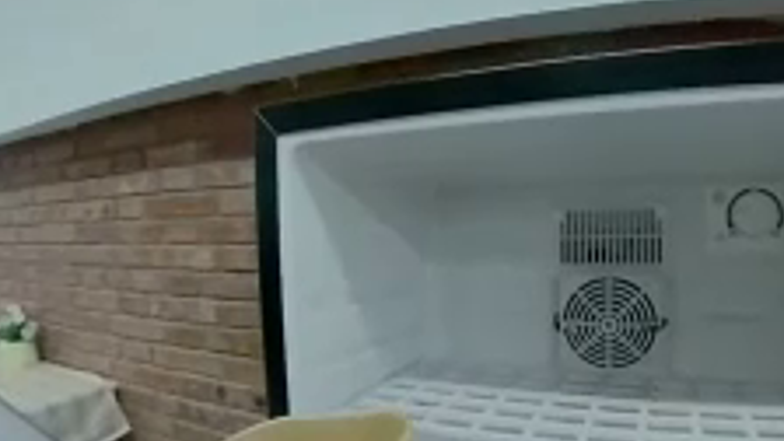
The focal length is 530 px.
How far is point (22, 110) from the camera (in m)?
1.21
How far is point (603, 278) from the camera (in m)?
0.44
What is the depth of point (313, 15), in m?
0.82
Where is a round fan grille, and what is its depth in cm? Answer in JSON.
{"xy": [610, 320], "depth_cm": 43.9}
